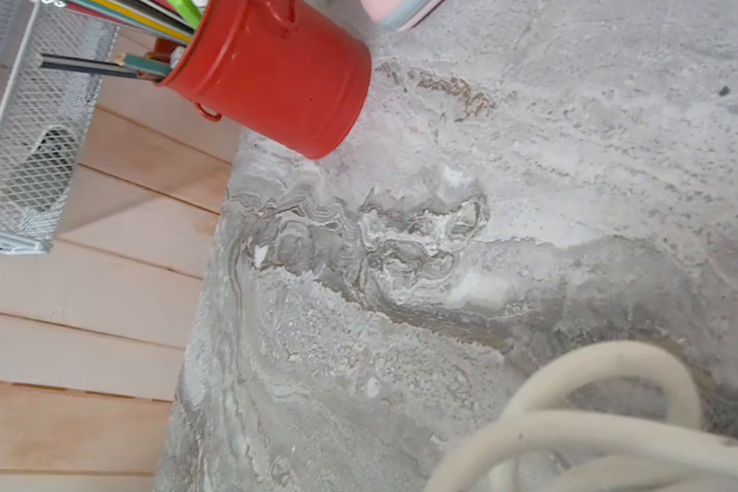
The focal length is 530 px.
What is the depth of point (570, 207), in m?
0.227
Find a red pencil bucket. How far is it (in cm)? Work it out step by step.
Pixel: (271, 67)
Edges: (201, 23), (363, 100)
Apparent span = √((363 − 201)² + (100 − 23)²) = 179 px
Real span ≈ 11.0 cm
Depth = focal length × real span ÷ apparent span = 530 × 11.0 ÷ 179 = 32.6 cm
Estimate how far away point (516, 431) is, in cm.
10.7
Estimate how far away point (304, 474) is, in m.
0.309
